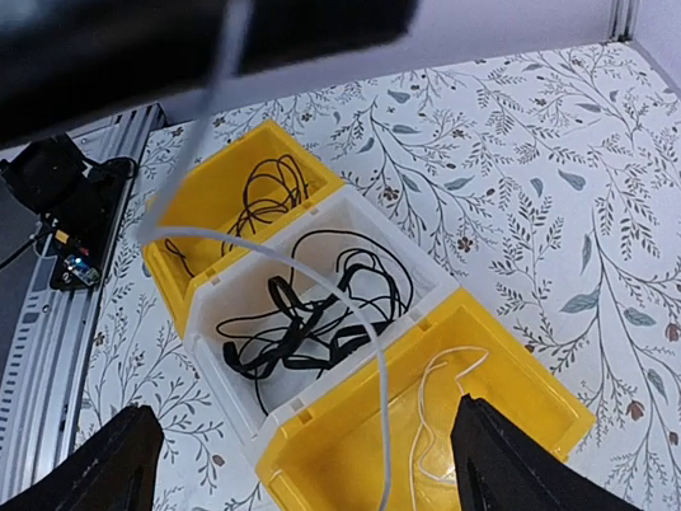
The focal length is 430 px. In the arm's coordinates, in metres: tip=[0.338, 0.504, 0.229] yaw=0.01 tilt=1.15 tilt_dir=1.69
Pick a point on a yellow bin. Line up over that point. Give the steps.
Yellow bin: at (319, 467)
Spot straight below the gripper: (382, 477)
Error right in the picture ≈ -0.043 m
Error up in the picture ≈ 0.011 m
Picture right, in the arm's axes = (cos(yaw), sin(yaw)) = (cos(0.01), sin(0.01)) = (1.000, 0.010)
Picture up, in the arm's axes = (-sin(yaw), cos(yaw)) = (-0.010, 1.000)
Move = error right * picture right + error up * picture up = -0.043 * (1.000, 0.010) + 0.011 * (-0.010, 1.000) = (-0.043, 0.011) m
New position = tip + move = (0.338, 0.504) + (-0.043, 0.011) = (0.295, 0.515) m
Distance to move = sqrt((-0.043)^2 + 0.011^2) = 0.044 m
Already lined up (within 0.02 m)? 0.044 >= 0.02, so no
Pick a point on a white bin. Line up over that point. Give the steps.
White bin: at (235, 292)
Spot straight below the gripper: (382, 477)
Error right in the picture ≈ -0.088 m
Error up in the picture ≈ 0.133 m
Picture right, in the arm's axes = (cos(yaw), sin(yaw)) = (cos(0.01), sin(0.01)) = (1.000, 0.010)
Picture up, in the arm's axes = (-sin(yaw), cos(yaw)) = (-0.010, 1.000)
Move = error right * picture right + error up * picture up = -0.088 * (1.000, 0.010) + 0.133 * (-0.010, 1.000) = (-0.089, 0.132) m
New position = tip + move = (0.338, 0.504) + (-0.089, 0.132) = (0.249, 0.636) m
Distance to move = sqrt((-0.089)^2 + 0.132^2) = 0.159 m
Already lined up (within 0.02 m)? 0.159 >= 0.02, so no
